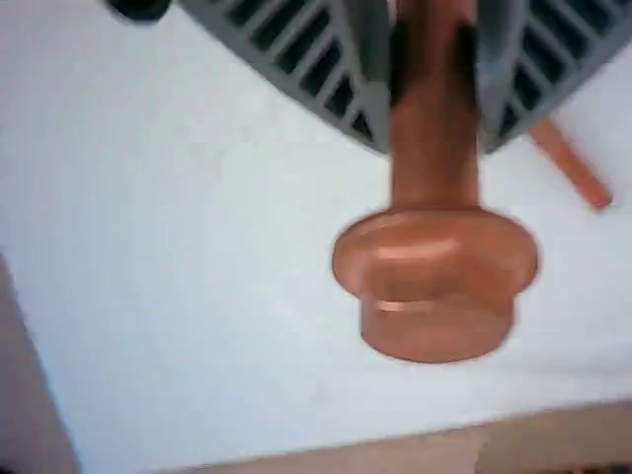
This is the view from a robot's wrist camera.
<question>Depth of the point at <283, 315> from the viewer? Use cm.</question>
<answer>37.5 cm</answer>
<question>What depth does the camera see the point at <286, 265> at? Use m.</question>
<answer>0.370 m</answer>
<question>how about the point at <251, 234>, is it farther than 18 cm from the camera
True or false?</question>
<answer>true</answer>
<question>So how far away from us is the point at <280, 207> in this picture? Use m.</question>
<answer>0.366 m</answer>
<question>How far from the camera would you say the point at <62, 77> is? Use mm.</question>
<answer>399 mm</answer>
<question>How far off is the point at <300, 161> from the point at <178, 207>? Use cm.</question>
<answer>11.7 cm</answer>
